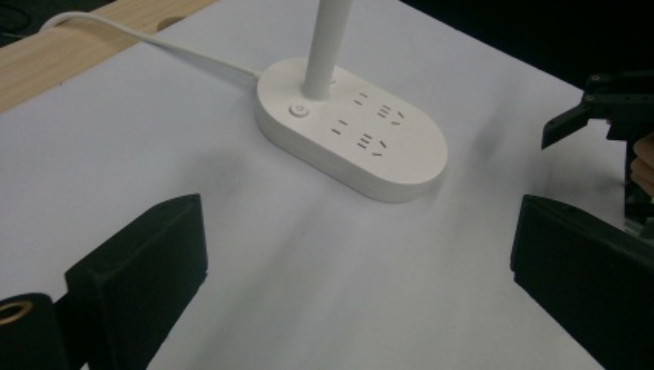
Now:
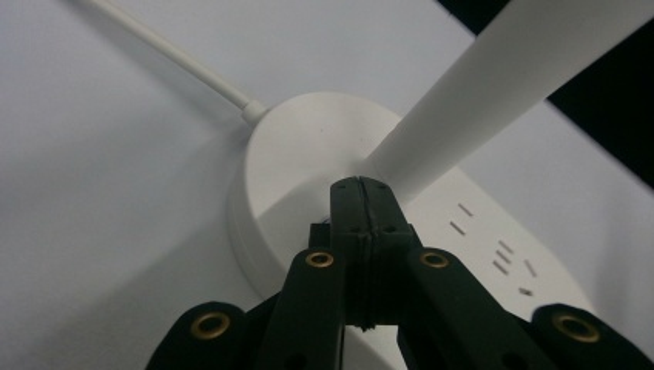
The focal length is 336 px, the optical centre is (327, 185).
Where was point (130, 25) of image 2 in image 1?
[195, 53]
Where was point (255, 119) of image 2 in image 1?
[257, 78]
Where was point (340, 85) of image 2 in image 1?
[302, 56]
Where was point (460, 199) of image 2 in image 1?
[360, 91]
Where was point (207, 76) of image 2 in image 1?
[233, 66]
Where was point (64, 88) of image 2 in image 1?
[178, 86]
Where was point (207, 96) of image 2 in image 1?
[235, 76]
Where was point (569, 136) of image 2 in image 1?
[471, 51]
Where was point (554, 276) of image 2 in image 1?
[415, 116]
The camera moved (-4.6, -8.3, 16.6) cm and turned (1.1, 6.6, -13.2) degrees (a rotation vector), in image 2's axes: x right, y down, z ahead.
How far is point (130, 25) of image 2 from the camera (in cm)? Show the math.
Match in image 1: (195, 53)
Lens distortion: small
With the camera's turn undone = (195, 53) rotated by (-1.1, -6.6, 13.2) degrees = (185, 22)
Shift in x = 185 − 130 = 55 px
Pixels from centre = 185 − 327 = -142 px
Depth = (focal length × move right − pixels from centre × move ahead) ÷ shift = (336 × (-4.6) − (-142) × 16.6) ÷ 55 = (-1545.6 − (-2357.2)) ÷ 55 = 811.6 ÷ 55 = 14.8 cm
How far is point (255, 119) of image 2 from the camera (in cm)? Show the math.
Match in image 1: (257, 78)
Lens distortion: small
With the camera's turn undone = (257, 78) rotated by (-1.1, -6.6, 13.2) degrees = (243, 64)
Shift in y = 64 − 119 = -55 px
Pixels from centre = 64 − 185 = -121 px
Depth = (focal length × move down − pixels from centre × move ahead) ÷ shift = (336 × (-8.3) − (-121) × 16.6) ÷ (-55) = (-2788.8 − (-2008.6)) ÷ (-55) = -780.2 ÷ (-55) = 14.2 cm
